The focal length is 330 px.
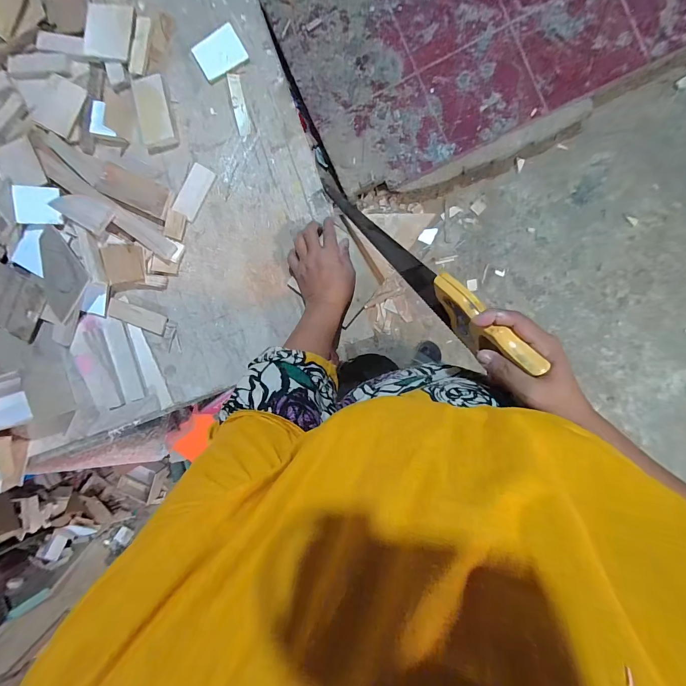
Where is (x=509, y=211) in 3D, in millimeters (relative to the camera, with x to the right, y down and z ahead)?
(570, -451, 1123)

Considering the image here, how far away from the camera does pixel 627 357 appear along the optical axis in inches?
44.17

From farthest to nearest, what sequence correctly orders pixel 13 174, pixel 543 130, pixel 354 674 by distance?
pixel 543 130 → pixel 13 174 → pixel 354 674

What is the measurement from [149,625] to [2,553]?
1614 millimetres

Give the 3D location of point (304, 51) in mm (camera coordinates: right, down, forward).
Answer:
(-124, -945, 1060)

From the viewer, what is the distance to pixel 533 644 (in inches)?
5.24

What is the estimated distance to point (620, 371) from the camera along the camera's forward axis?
1.13 meters

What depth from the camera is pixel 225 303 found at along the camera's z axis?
1.805 ft

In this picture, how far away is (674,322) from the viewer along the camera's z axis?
1.08 m

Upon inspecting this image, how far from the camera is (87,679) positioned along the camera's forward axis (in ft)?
0.43

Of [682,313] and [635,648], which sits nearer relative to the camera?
[635,648]

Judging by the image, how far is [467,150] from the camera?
1026mm

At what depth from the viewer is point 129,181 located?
1.768 feet

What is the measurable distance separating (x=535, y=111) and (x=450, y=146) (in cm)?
24.9

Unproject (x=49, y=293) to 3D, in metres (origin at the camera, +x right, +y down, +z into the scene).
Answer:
(-0.496, -0.083, 0.551)

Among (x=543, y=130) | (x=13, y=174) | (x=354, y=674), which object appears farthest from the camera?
(x=543, y=130)

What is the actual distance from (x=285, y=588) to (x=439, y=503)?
0.292ft

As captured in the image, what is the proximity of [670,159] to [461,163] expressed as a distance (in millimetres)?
668

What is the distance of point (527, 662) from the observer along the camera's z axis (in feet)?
0.42

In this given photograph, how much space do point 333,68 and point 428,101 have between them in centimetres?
32.5

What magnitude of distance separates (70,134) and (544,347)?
2.520ft

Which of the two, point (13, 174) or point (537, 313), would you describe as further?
point (537, 313)

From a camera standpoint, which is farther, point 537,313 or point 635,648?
point 537,313
